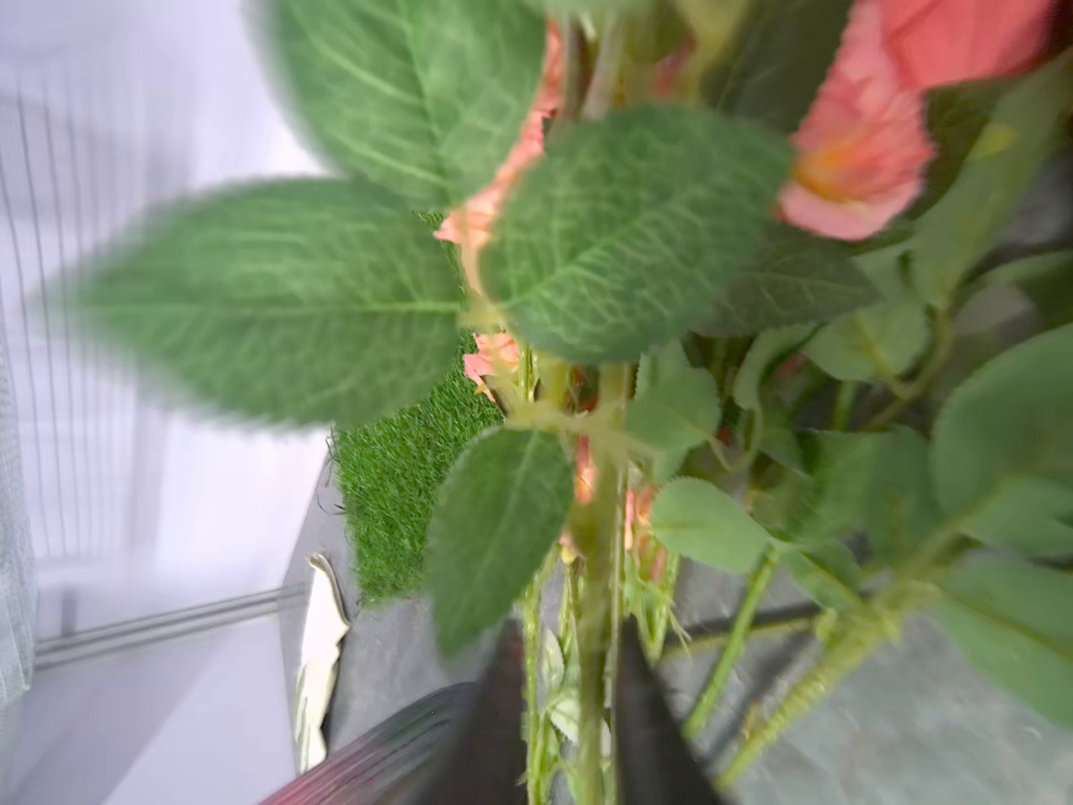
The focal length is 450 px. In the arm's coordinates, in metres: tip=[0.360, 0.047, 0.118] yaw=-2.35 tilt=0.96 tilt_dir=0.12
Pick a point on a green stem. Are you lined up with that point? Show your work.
Green stem: pixel (590, 557)
Where the gripper would land if lowered vertically: (781, 559)
Gap right in the image: about -0.001 m
Gap up in the image: about 0.016 m
Image right, in the arm's axes = (cos(yaw), sin(yaw)) = (cos(-2.35), sin(-2.35)) = (-0.703, -0.711)
Image up, in the arm's axes = (-sin(yaw), cos(yaw)) = (0.711, -0.703)
Move = gap right * image right + gap up * image up = -0.001 * (-0.703, -0.711) + 0.016 * (0.711, -0.703) = (0.012, -0.011) m
Target = tip + move = (0.360, 0.047) + (0.012, -0.011) = (0.372, 0.036) m
Length of the move = sqrt(0.012^2 + (-0.011)^2) = 0.016 m
Lined up (within 0.02 m)? 0.016 < 0.02, so yes
